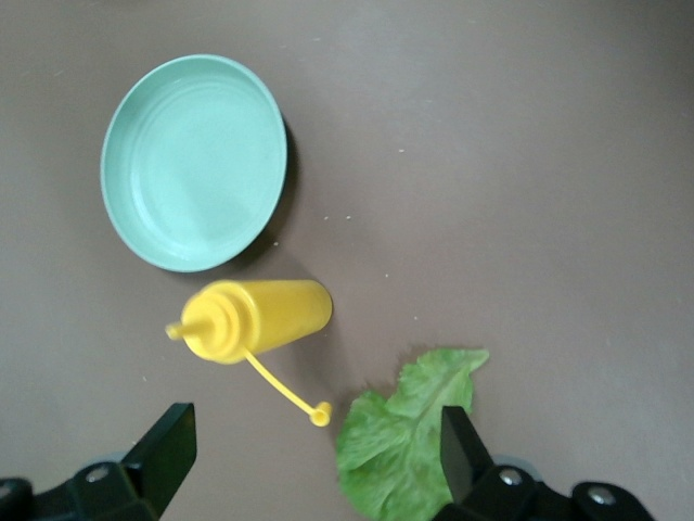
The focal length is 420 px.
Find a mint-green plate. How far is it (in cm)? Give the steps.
Location: (193, 154)
Endpoints: (193, 55), (193, 270)
Size in pixels = 270 - 55 = 215 px
Real size ~ 19.7 cm
Distance = focal length * real size / size in pixels = 420 * 19.7 / 215 = 38.5 cm
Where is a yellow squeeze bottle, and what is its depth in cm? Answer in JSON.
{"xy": [232, 320], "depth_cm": 22.9}
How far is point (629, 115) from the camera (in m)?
0.309
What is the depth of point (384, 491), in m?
0.345
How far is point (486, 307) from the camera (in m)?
0.334
